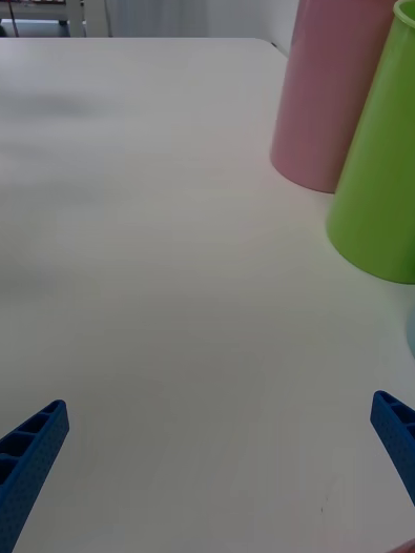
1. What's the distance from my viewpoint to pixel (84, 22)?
279.3 cm
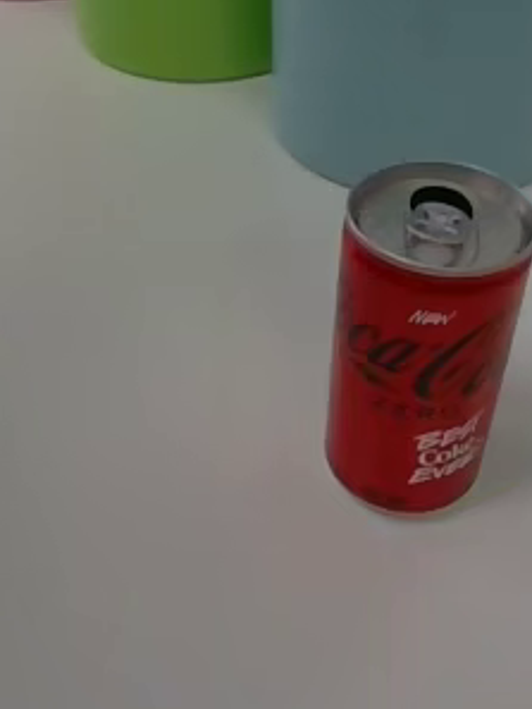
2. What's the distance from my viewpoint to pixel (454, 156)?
41.9 cm
